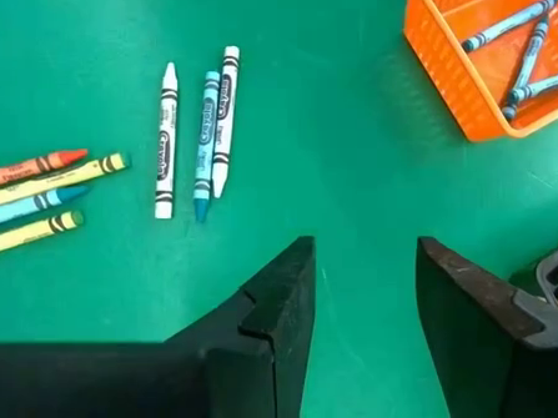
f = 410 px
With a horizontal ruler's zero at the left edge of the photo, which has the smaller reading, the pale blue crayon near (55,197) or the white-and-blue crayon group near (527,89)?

the pale blue crayon

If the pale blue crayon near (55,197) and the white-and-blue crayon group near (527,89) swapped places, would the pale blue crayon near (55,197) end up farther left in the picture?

no

